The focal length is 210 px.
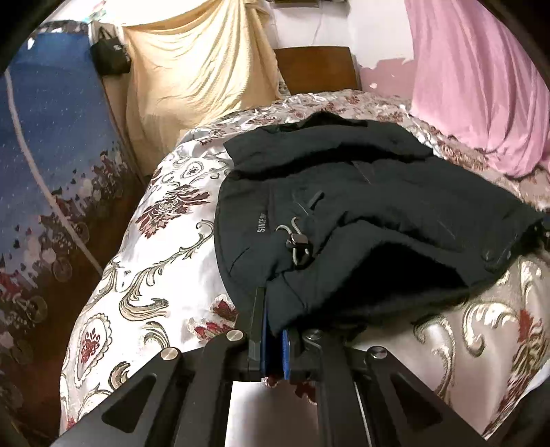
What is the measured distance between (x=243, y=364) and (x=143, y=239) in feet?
0.951

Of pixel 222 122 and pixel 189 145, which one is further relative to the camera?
pixel 222 122

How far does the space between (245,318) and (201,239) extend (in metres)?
0.191

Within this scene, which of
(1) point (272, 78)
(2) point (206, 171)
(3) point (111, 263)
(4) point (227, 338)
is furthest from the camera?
(1) point (272, 78)

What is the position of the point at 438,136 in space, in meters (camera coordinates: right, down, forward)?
(0.599, -0.370, 0.516)

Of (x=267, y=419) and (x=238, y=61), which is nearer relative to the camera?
(x=267, y=419)

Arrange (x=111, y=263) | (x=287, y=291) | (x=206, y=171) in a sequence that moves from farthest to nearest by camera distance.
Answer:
(x=206, y=171) > (x=111, y=263) > (x=287, y=291)

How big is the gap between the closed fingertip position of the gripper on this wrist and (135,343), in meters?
0.125

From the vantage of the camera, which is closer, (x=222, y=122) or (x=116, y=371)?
(x=116, y=371)

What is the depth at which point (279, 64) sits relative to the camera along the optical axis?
132.2cm

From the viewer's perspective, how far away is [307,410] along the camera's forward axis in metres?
0.084

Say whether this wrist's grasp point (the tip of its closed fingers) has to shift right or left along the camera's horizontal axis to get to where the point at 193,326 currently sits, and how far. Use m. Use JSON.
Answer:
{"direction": "left", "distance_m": 0.065}

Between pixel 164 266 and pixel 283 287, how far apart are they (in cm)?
18.3

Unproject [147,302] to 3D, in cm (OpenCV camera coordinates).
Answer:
(-12.6, 6.5, 18.2)

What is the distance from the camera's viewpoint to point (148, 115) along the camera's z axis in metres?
1.005

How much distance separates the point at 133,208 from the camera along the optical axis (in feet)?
3.331

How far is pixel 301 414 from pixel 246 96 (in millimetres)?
1531

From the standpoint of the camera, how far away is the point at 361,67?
1.341 m

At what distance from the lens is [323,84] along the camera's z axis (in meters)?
1.454

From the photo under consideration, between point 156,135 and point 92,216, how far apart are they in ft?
2.320

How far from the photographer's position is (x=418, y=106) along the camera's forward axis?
687 mm

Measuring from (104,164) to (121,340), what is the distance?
1.031 m

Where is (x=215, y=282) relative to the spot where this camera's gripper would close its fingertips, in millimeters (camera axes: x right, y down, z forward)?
(-58, 10, 80)

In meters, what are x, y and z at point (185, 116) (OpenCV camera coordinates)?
(-0.532, -0.754, 1.065)

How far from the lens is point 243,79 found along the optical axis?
111.0 centimetres

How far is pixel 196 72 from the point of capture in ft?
3.437

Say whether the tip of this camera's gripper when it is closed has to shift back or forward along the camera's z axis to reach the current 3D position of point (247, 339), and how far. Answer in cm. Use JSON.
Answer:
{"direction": "back", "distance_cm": 5.5}
